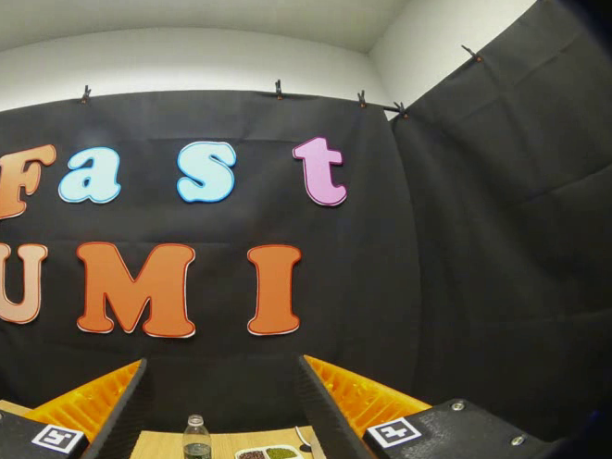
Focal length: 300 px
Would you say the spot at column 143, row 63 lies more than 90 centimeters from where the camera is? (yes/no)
yes

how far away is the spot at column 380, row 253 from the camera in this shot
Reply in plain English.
It's roughly 102.3 centimeters from the lens.

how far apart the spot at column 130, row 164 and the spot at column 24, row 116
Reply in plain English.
The distance is about 56.6 centimeters.

